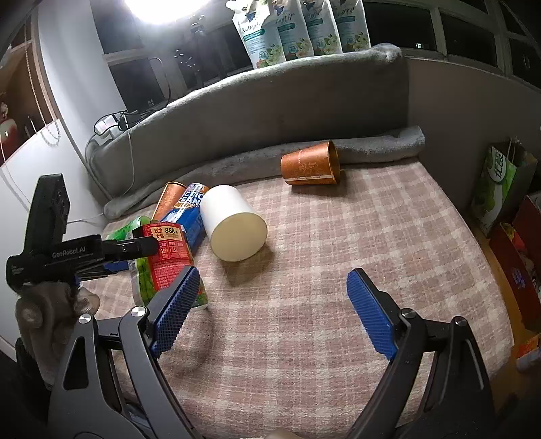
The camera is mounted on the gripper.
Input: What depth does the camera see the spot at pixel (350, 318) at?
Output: Somewhere near 17 centimetres.
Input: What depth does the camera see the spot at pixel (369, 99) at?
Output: Somewhere near 30 centimetres.
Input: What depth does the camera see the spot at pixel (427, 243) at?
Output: Somewhere near 19 centimetres.
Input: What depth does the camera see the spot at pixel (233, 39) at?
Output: Somewhere near 80 centimetres.
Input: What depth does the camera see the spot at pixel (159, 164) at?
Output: Somewhere near 44 centimetres.
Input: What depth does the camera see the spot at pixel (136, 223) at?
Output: Somewhere near 30 centimetres.
